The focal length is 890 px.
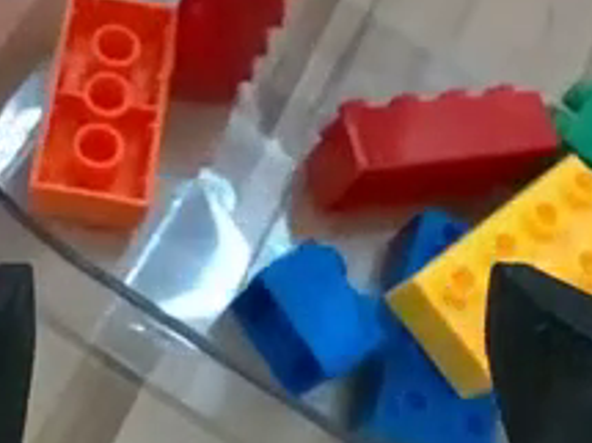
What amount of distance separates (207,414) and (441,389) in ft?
0.20

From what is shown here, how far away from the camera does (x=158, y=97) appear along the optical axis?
0.796 ft

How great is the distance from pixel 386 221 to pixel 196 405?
8.2 cm

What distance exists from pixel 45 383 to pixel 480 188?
0.14 metres

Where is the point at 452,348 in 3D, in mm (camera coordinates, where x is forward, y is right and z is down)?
(228, 38, 31)

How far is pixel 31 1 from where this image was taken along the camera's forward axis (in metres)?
0.27

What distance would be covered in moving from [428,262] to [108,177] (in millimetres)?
86

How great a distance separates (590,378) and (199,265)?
179 millimetres

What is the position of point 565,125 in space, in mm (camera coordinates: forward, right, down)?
(270, 78, -29)

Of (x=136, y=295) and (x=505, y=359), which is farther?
(x=136, y=295)

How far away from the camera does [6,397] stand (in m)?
0.09

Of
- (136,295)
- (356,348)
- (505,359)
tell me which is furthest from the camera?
(136,295)

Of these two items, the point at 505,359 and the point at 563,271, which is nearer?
the point at 505,359

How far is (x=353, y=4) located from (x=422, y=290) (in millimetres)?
124

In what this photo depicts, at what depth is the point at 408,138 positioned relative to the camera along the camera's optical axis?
9.86 inches

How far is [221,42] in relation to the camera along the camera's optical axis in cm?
24.5

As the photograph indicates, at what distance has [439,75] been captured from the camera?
308 mm

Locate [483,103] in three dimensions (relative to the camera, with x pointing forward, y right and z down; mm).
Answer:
(262, 53, -34)

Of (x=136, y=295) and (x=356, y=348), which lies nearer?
(x=356, y=348)

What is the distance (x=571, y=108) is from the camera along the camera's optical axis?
0.28m

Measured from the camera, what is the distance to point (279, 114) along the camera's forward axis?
0.28 metres

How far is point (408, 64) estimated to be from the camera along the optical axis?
1.007 ft

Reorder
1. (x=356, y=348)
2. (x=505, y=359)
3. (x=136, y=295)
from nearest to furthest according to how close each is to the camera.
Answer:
1. (x=505, y=359)
2. (x=356, y=348)
3. (x=136, y=295)
